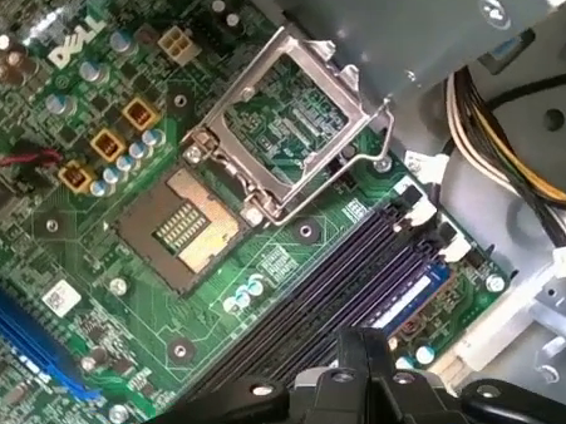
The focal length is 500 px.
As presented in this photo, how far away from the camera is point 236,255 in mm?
213

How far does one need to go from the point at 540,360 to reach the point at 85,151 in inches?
8.87

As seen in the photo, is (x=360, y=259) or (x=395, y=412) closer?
(x=395, y=412)

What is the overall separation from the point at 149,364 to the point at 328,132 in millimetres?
126

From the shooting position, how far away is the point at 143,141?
0.662ft

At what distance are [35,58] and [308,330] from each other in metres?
0.158

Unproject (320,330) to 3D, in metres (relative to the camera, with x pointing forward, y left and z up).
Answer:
(0.209, -0.016, -0.050)

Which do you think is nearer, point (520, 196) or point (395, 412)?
point (395, 412)

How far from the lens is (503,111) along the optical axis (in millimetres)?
212

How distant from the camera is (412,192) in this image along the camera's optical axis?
191mm

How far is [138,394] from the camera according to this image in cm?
22.1

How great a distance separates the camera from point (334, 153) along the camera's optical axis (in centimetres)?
18.6

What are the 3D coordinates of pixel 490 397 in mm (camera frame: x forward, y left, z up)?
(104, -45, -40)

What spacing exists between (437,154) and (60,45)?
164 millimetres

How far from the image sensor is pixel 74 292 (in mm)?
218

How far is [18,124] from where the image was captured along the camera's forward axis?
21.2 centimetres

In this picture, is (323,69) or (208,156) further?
(208,156)

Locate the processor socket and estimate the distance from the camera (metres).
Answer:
(288, 126), 0.207 metres
